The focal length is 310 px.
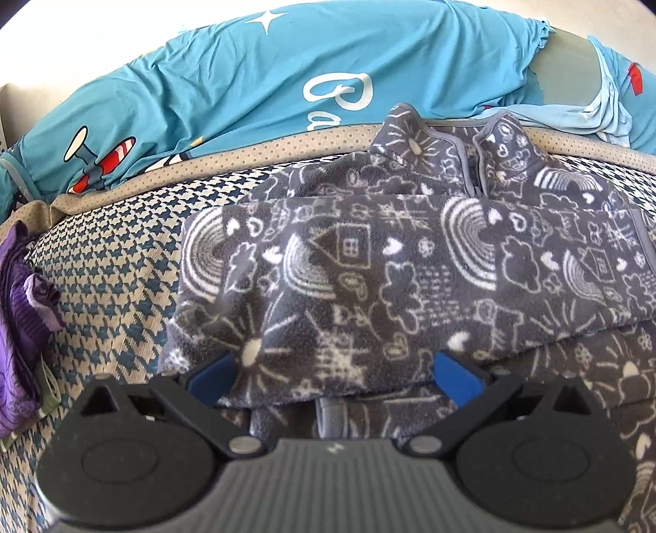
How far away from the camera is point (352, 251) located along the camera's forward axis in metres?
0.179

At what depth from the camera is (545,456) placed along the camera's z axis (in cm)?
4.8

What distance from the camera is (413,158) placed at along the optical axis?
0.231 m

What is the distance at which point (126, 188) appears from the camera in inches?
12.25

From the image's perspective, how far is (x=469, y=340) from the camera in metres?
0.142

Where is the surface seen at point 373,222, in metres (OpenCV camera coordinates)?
(0.023, -0.037, 0.183)

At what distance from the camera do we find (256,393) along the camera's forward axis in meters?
0.130

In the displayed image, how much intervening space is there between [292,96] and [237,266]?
0.223 meters

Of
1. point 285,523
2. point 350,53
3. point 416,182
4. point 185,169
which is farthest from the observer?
point 185,169

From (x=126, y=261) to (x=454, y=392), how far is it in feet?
0.924

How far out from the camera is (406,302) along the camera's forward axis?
0.544 feet

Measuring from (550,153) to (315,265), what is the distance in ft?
1.040

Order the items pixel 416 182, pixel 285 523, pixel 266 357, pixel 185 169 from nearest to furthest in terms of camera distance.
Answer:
pixel 285 523, pixel 266 357, pixel 416 182, pixel 185 169

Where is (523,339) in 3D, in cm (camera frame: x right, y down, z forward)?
(9.7, 2.9, 13.4)

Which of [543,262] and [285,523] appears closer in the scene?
[285,523]

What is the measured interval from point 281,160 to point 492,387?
11.71 inches

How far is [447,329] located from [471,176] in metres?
0.141

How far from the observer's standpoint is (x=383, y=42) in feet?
0.824

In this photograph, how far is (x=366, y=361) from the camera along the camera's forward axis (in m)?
0.143

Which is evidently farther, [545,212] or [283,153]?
[283,153]

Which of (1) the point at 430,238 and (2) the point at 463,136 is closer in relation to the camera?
(1) the point at 430,238

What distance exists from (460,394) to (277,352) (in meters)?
0.083

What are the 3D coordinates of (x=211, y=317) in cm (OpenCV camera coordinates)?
(-6.7, 1.9, 15.5)
